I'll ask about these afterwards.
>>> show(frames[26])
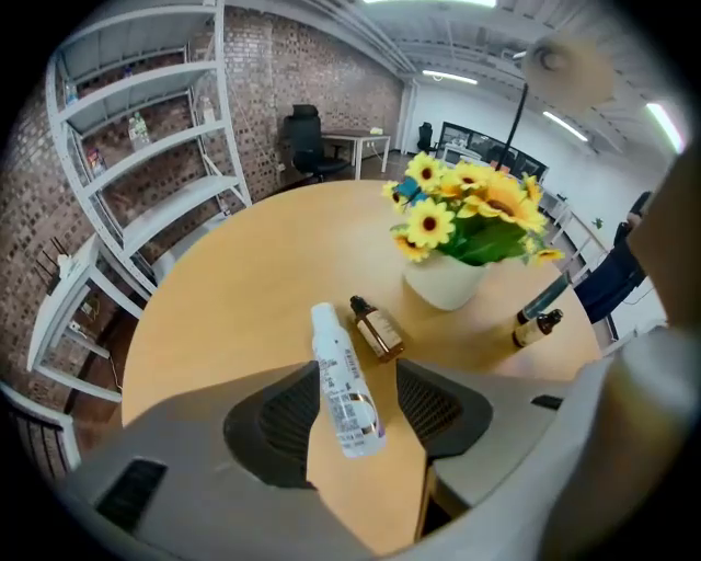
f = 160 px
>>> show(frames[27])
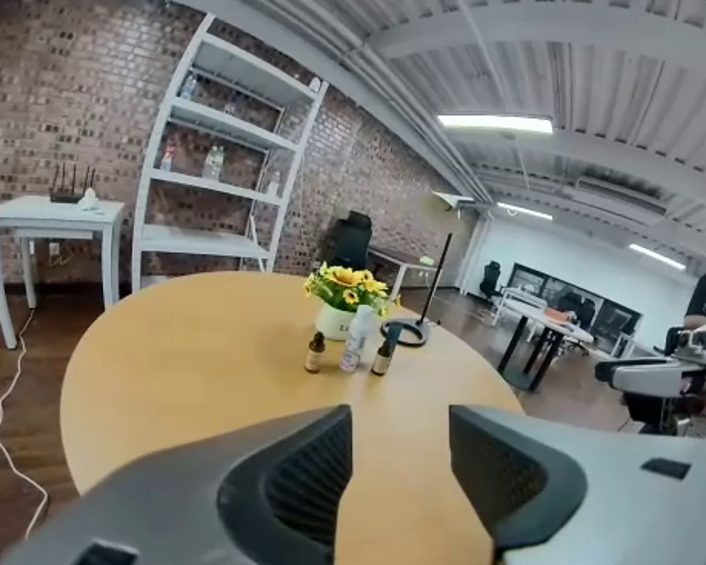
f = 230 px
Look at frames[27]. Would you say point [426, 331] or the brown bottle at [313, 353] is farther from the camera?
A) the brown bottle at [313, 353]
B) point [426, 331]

B) point [426, 331]

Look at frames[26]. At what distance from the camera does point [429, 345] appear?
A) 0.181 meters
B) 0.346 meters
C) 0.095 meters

A) 0.181 meters

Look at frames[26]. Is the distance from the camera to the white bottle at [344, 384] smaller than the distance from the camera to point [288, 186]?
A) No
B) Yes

B) Yes

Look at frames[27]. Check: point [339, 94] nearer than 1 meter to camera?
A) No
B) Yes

A) No

